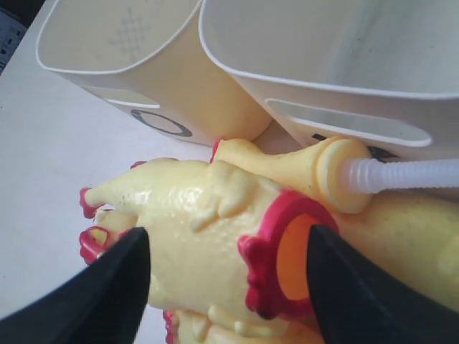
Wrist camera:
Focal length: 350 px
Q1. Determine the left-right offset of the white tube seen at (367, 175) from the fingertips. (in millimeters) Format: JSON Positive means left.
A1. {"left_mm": -68}

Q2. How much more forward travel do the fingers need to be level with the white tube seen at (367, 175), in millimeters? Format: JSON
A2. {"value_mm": 54}

